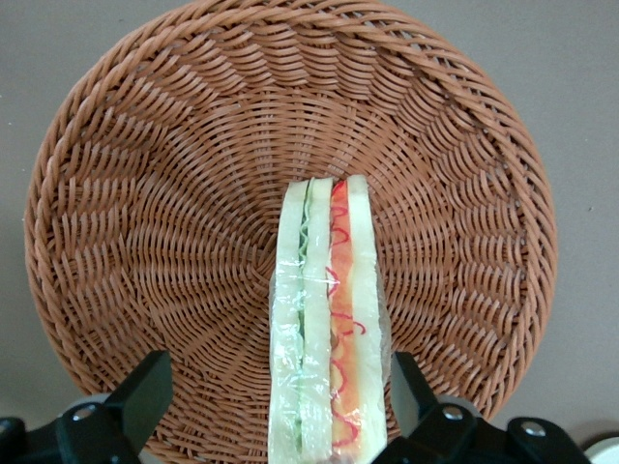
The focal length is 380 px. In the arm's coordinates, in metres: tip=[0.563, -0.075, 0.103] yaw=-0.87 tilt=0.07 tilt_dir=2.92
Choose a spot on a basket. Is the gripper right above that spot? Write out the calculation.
Basket: pixel (145, 193)
Where the gripper would land: (285, 350)
Gap right in the picture ~ -0.101 m
Gap up in the picture ~ 0.064 m
Picture right, in the arm's axes = (cos(yaw), sin(yaw)) = (cos(-0.87), sin(-0.87)) = (0.645, -0.764)
Picture up, in the arm's axes = (-sin(yaw), cos(yaw)) = (0.764, 0.645)
Move = gap right * picture right + gap up * picture up = -0.101 * (0.645, -0.764) + 0.064 * (0.764, 0.645) = (-0.016, 0.118) m
Goal = tip + move = (0.563, -0.075) + (-0.016, 0.118) = (0.547, 0.043) m
Distance to move = sqrt((-0.016)**2 + 0.118**2) = 0.119 m
Lined up (within 0.02 m)? 0.119 >= 0.02, so no
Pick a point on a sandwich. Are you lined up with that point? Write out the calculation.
Sandwich: pixel (324, 328)
Where the gripper would land: (285, 350)
Gap right in the picture ~ 0.017 m
Gap up in the picture ~ 0.008 m
Picture right, in the arm's axes = (cos(yaw), sin(yaw)) = (cos(-0.87), sin(-0.87)) = (0.645, -0.764)
Picture up, in the arm's axes = (-sin(yaw), cos(yaw)) = (0.764, 0.645)
Move = gap right * picture right + gap up * picture up = 0.017 * (0.645, -0.764) + 0.008 * (0.764, 0.645) = (0.017, -0.008) m
Goal = tip + move = (0.563, -0.075) + (0.017, -0.008) = (0.580, -0.083) m
Distance to move = sqrt(0.017**2 + (-0.008)**2) = 0.019 m
Lined up (within 0.02 m)? 0.019 < 0.02, so yes
